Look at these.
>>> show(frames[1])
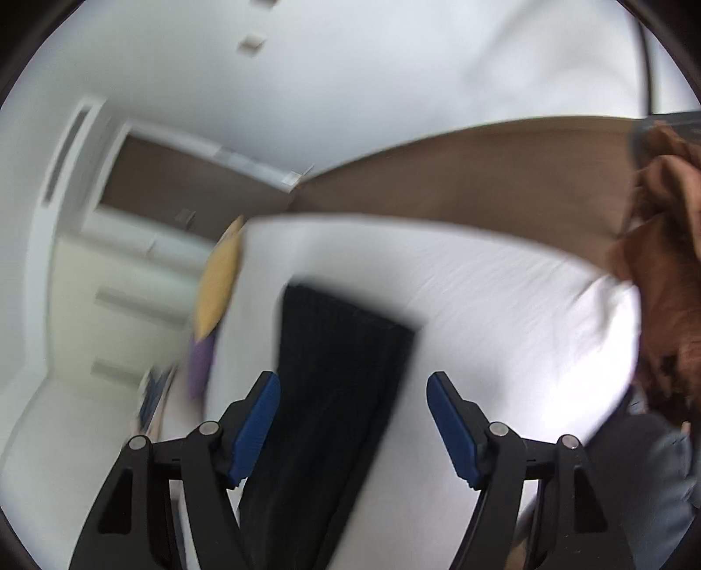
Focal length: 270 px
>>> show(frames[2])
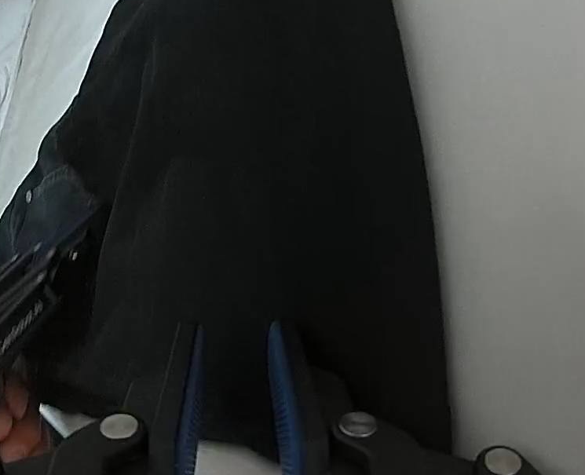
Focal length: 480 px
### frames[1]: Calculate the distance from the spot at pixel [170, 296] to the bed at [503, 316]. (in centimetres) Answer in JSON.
{"value_cm": 277.9}

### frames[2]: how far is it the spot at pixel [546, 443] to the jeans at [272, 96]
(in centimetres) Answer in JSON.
{"value_cm": 12.2}

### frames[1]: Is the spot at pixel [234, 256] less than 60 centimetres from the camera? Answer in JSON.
{"value": false}

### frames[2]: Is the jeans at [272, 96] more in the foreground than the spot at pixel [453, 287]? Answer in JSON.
{"value": false}

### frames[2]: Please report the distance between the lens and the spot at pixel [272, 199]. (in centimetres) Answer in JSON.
{"value_cm": 14.0}

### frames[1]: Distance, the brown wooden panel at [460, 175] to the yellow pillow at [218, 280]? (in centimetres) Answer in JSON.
{"value_cm": 115.5}

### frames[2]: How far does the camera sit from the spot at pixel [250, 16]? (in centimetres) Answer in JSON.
{"value_cm": 15.5}

